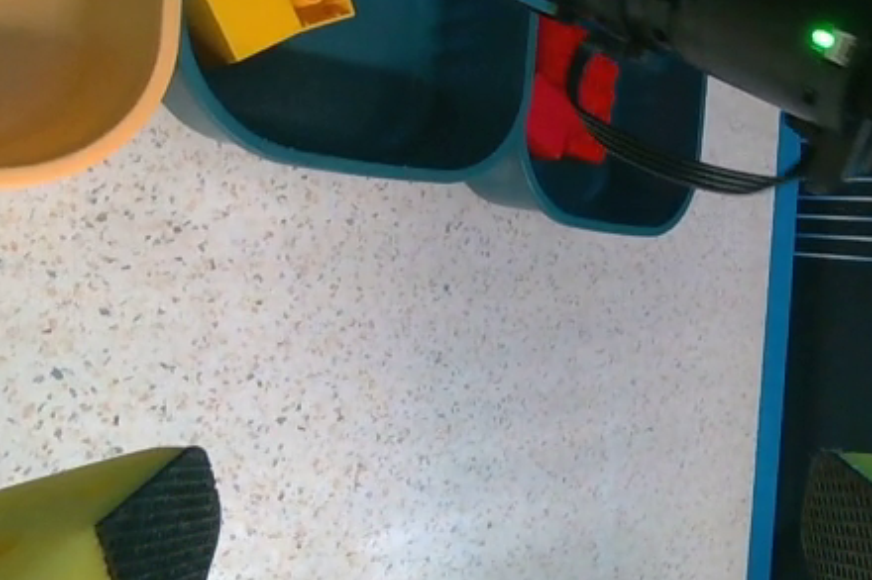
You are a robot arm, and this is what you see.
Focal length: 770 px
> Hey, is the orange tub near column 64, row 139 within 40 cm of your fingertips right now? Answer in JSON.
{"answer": true}
